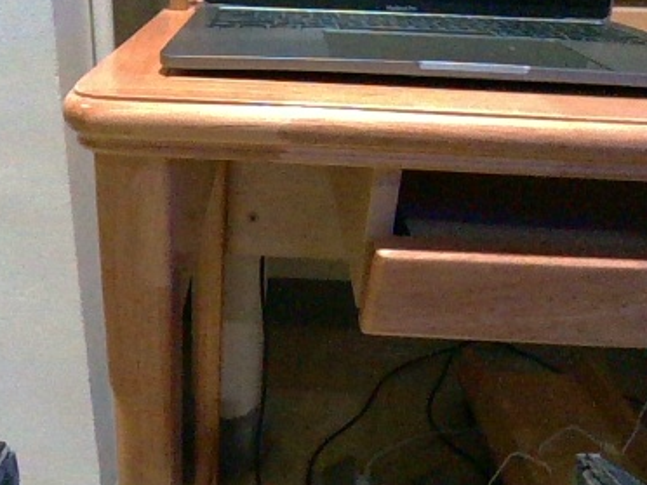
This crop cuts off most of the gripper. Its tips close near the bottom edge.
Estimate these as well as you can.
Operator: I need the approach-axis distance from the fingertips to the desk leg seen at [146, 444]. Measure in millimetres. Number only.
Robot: 255
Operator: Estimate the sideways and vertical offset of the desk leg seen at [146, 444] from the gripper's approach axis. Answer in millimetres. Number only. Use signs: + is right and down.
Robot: -59, 203
